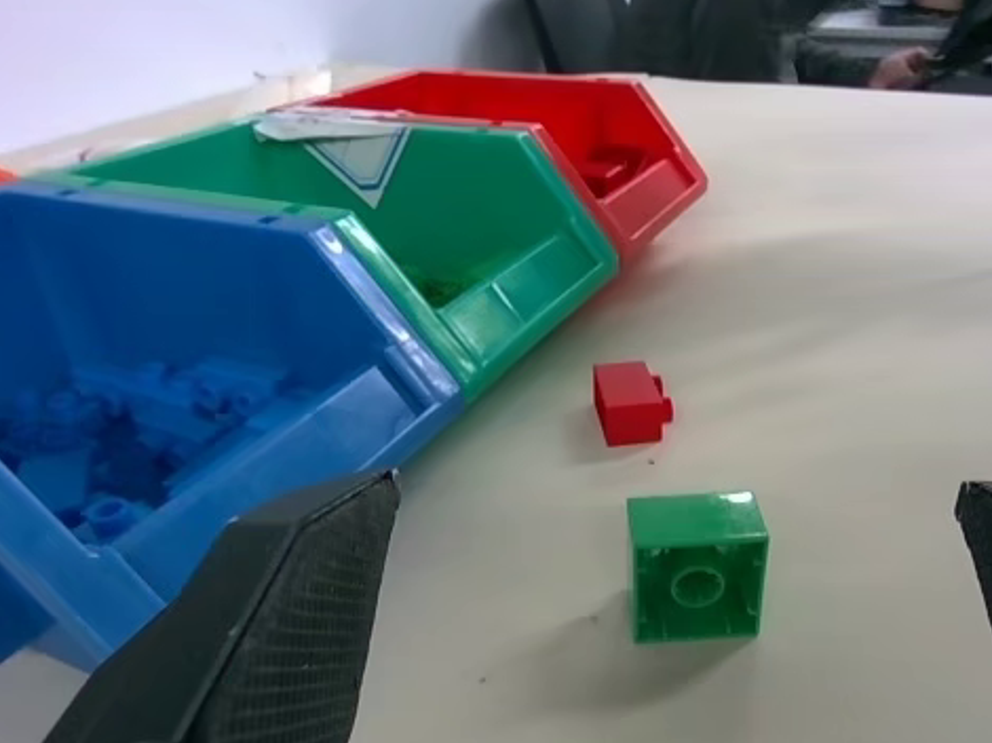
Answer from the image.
Prompt: Would the green brick located at (697, 575) turn out narrow enough for fingers spreading to 2 inches? True or false?
Response: true

Prompt: When the green brick located at (697, 575) is moved to the red block located at (632, 404), is the motion up or down in the image?
Response: up

Prompt: Does the red block located at (632, 404) measure more than 2 inches in width? True or false?
Response: false

Prompt: Which lateral direction should the green brick located at (697, 575) be displaced in so that it is horizontally centred in the frame, the camera remaining stationary?
Response: left

